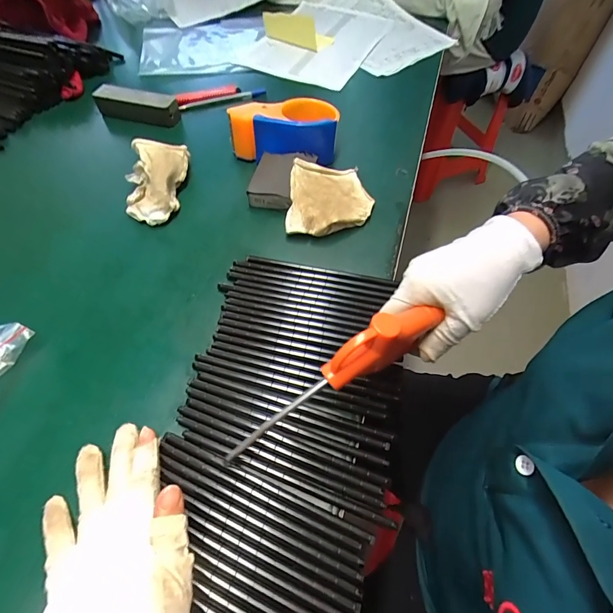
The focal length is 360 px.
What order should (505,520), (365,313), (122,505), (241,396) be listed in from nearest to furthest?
(505,520) < (122,505) < (241,396) < (365,313)

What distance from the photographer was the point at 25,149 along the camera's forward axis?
528mm

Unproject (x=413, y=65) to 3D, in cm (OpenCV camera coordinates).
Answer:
(19.6, -43.9, 66.0)

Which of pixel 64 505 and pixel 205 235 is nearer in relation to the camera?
pixel 64 505

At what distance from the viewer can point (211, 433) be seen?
11.38 inches

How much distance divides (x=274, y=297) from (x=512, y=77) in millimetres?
1534

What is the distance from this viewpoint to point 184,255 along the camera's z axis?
403 mm

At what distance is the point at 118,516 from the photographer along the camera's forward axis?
244 mm

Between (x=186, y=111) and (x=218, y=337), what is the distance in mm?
417

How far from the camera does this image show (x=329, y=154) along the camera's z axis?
1.593 ft

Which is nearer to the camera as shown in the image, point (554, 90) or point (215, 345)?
point (215, 345)

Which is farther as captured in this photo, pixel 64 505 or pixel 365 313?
pixel 365 313

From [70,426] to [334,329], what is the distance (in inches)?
9.35

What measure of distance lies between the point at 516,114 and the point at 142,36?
2047 mm

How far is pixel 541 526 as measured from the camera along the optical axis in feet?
0.615

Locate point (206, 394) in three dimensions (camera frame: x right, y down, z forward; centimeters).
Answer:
(-8.4, 7.5, 30.6)

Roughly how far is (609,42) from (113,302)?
2553 millimetres

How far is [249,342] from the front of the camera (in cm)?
33.4

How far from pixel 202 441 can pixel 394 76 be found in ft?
2.253

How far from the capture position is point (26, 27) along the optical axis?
0.631 metres

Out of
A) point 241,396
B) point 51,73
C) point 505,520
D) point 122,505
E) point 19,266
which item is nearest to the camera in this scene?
point 505,520

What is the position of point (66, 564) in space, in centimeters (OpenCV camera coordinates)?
(-15.6, 16.8, 23.5)

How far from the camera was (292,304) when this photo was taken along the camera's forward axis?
14.08 inches
